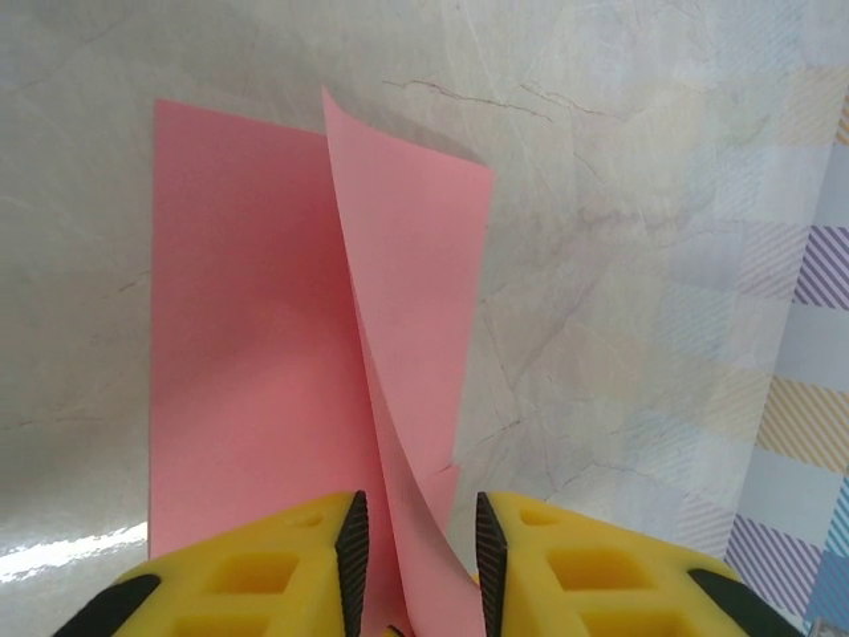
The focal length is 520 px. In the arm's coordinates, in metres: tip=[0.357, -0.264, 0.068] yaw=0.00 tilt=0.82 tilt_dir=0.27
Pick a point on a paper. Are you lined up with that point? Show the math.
Paper: pixel (269, 418)
Going straight down, the gripper lands at: (277, 433)
Offset right in the picture ≈ -0.002 m
Offset up in the picture ≈ 0.004 m
Picture right, in the arm's axes = (cos(yaw), sin(yaw)) = (cos(0.00), sin(0.00)) = (1.000, 0.000)
Picture up, in the arm's axes = (-sin(yaw), cos(yaw)) = (0.000, 1.000)
Move = offset right * picture right + offset up * picture up = -0.002 * (1.000, 0.000) + 0.004 * (0.000, 1.000) = (-0.002, 0.004) m
Goal = tip + move = (0.357, -0.264) + (-0.002, 0.004) = (0.355, -0.260) m
Distance to move = sqrt((-0.002)^2 + 0.004^2) = 0.004 m
Lined up (within 0.02 m)? 0.004 < 0.02, so yes
